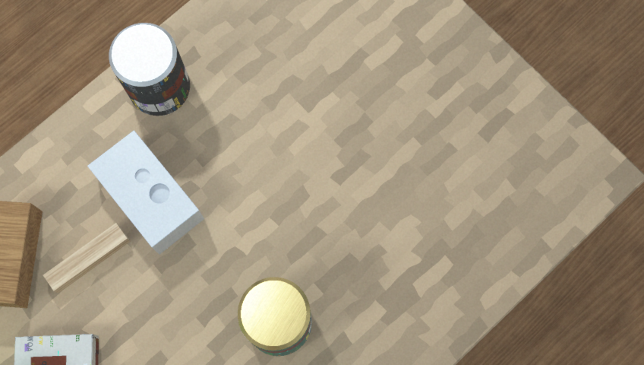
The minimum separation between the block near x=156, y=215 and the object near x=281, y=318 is 0.111 meters.
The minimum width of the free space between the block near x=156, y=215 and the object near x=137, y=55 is 0.033 meters.
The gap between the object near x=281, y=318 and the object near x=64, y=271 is 0.159 meters.
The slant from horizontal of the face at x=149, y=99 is 90°.
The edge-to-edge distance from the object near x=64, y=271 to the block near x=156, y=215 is 0.015 meters.
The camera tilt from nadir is 14°.
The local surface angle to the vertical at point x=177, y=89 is 0°.
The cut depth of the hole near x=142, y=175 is 0.004 meters.
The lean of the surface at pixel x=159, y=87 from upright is 0°.
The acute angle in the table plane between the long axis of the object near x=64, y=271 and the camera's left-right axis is 37°.
